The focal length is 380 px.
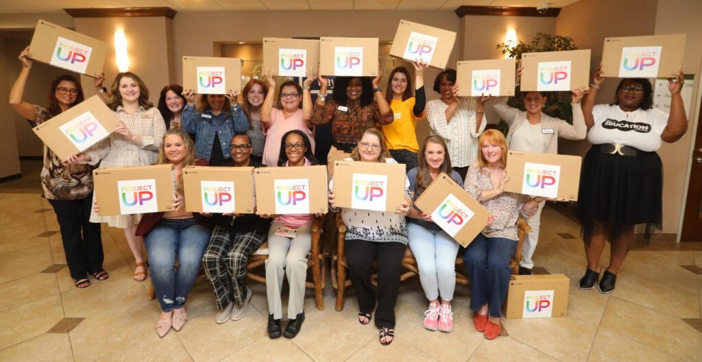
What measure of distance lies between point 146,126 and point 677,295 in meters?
3.91

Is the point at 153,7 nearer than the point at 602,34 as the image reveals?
No

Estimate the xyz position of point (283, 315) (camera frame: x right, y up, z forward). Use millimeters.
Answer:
(-434, -865, 2424)

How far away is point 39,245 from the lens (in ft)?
11.8

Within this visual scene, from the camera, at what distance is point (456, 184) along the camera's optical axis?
2.12m

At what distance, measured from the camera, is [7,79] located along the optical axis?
6465 mm

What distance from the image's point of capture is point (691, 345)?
2.10 metres

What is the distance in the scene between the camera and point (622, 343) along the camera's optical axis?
211 centimetres

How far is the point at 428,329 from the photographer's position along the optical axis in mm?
2246

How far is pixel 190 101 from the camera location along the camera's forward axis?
8.85 feet

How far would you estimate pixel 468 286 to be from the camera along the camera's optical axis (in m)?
2.79

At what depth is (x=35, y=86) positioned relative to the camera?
8.39m

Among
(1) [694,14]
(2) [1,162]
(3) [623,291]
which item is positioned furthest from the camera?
(2) [1,162]

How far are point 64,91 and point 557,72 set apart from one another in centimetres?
329

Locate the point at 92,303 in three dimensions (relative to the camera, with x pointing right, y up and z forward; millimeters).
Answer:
(-1739, -824, 2543)

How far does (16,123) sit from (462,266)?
34.8 ft

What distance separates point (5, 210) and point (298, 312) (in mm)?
4827

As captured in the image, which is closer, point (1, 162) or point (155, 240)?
point (155, 240)

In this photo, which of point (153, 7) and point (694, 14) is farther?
point (153, 7)

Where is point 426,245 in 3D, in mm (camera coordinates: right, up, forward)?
(462, -399, 2324)

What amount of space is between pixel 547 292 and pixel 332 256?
1.38m

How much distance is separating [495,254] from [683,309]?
139cm

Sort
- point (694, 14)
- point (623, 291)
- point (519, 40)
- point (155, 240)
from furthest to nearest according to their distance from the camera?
point (519, 40)
point (694, 14)
point (623, 291)
point (155, 240)
